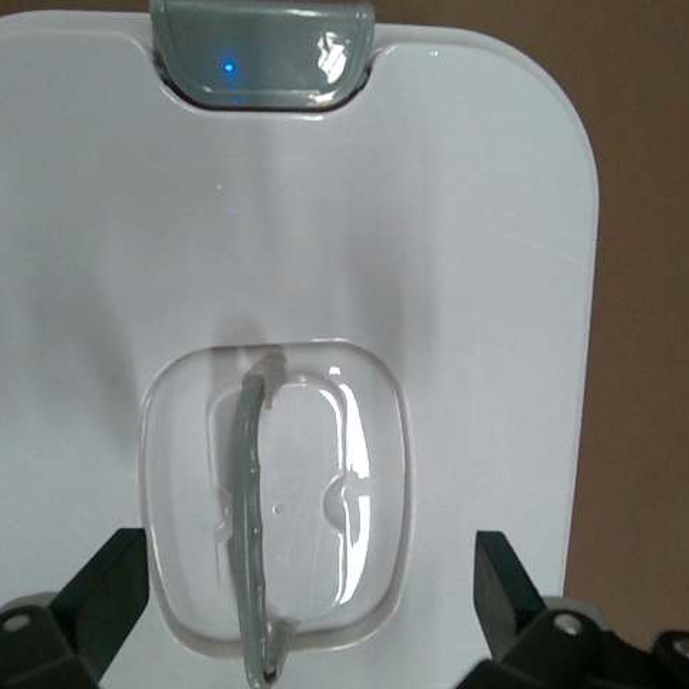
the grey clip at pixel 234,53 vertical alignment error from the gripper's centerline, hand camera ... Up: 5.8 in.
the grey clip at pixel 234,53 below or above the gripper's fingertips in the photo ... Above.
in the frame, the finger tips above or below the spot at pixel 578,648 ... Above.
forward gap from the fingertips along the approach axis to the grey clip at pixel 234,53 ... 0.3 in.
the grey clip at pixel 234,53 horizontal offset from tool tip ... Left: 0.9 in.
